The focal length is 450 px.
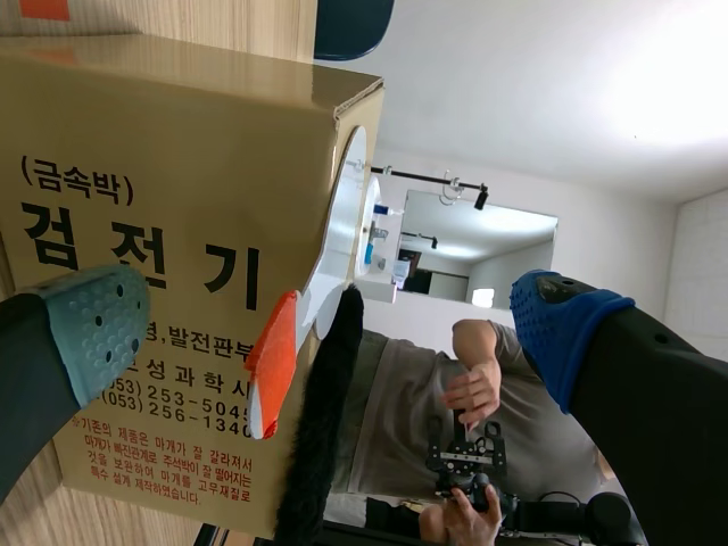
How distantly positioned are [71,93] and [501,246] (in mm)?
2950

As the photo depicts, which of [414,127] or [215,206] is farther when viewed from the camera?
[414,127]

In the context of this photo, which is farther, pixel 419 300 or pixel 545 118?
pixel 419 300

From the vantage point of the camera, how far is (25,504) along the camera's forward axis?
0.178 m

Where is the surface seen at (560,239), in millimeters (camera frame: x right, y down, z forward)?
(1040, -170, 2434)

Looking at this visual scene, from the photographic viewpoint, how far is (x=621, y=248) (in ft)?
7.875

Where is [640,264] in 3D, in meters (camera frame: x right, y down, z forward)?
(1.462, -0.032, 2.386)

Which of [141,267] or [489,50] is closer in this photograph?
[141,267]

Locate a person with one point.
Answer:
(444,398)

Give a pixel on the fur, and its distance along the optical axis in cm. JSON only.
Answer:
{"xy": [321, 432], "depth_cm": 15.4}

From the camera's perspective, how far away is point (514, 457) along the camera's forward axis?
3.196ft

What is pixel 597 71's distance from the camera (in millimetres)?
1508

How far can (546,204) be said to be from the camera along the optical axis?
2.450 metres

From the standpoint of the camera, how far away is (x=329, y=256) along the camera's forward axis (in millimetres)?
130

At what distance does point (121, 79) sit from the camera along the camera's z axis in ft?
0.347

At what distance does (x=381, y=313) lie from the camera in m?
2.498

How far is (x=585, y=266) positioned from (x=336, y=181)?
258.2cm

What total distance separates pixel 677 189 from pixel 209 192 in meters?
2.665

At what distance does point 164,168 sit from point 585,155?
2315mm
